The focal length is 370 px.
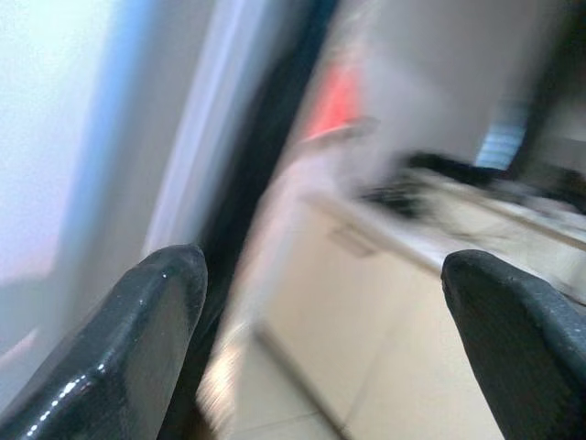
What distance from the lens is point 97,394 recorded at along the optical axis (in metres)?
0.06

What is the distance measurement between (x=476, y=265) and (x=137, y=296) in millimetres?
74

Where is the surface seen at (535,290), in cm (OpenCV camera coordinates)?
(4.6, 1.3, 7.1)

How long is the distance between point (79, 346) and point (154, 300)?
0.01 m

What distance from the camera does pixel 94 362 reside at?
56mm

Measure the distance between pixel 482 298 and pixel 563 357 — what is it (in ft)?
0.08

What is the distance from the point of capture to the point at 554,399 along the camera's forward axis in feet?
0.20

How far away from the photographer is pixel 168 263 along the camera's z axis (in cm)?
8.0

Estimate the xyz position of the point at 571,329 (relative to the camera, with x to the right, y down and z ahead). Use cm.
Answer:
(4.6, 1.8, 6.1)

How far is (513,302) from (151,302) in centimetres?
6.9

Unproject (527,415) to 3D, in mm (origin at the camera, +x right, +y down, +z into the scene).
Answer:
(43, 36, 68)

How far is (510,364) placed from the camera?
2.86 inches

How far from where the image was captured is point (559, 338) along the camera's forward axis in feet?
0.20

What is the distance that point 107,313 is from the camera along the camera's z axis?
63 mm

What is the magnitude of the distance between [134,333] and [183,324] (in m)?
0.03

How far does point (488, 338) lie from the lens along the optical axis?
0.265 feet

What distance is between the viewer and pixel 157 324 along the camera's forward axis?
7.0 centimetres
